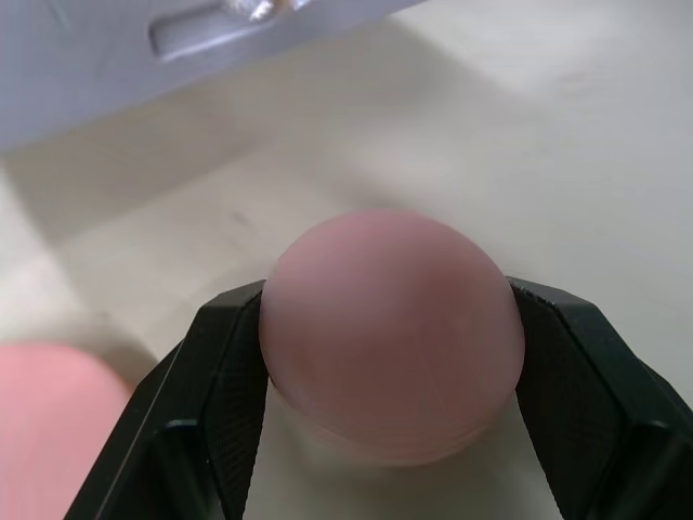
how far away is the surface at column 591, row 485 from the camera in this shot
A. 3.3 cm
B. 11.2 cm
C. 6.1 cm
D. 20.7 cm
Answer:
C. 6.1 cm
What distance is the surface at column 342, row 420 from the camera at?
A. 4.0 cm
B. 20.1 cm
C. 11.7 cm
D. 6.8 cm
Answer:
D. 6.8 cm
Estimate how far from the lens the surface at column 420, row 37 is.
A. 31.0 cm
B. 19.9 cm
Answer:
B. 19.9 cm
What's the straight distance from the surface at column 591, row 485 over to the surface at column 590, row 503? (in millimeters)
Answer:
3 mm
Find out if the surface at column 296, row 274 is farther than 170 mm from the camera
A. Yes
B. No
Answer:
B. No
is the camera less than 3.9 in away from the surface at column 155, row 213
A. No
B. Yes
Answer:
A. No
